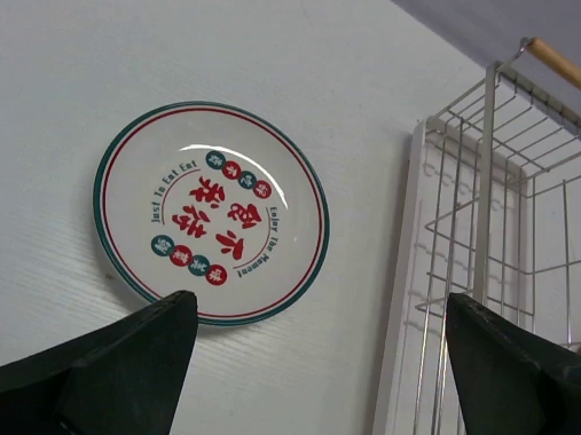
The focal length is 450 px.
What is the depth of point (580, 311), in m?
0.638
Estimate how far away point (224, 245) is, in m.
0.390
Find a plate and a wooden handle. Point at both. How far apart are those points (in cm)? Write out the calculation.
Plate: at (210, 202), depth ≈ 39.4 cm
Wooden handle: at (539, 47), depth ≈ 41.7 cm
Offset across the image ≈ 33.5 cm
Depth offset = 41.7 - 39.4 = 2.3 cm
Straight-line distance = sqrt(offset across the image^2 + depth offset^2) = sqrt(33.5^2 + 2.3^2) = 33.6 cm
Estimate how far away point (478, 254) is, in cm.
36.9
